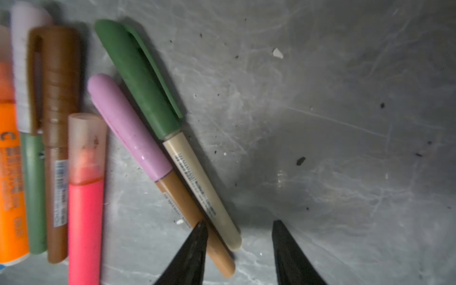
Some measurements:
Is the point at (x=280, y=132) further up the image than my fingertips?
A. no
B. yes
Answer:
B
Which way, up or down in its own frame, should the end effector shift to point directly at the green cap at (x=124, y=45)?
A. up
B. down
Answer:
A
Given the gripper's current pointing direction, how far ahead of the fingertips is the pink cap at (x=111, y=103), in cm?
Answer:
1.9 centimetres
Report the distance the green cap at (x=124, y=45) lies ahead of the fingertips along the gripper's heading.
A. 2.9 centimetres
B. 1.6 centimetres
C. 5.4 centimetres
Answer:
A
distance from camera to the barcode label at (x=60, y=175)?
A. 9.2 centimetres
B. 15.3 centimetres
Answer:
A
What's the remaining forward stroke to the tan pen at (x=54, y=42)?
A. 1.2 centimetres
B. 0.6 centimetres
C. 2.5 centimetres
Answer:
C
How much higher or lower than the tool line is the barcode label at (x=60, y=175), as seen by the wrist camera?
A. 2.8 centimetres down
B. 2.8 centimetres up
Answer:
B
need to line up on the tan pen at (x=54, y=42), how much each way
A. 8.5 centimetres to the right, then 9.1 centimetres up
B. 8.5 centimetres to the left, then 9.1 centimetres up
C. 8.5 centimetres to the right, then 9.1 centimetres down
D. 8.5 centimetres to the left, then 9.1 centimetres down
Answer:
B
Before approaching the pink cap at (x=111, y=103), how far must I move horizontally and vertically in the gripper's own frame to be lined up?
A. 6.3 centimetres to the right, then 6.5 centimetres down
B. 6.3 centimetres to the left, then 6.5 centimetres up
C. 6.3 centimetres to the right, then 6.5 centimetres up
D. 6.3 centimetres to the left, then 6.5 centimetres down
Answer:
B
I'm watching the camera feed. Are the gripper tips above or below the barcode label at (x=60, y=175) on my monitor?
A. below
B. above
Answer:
A
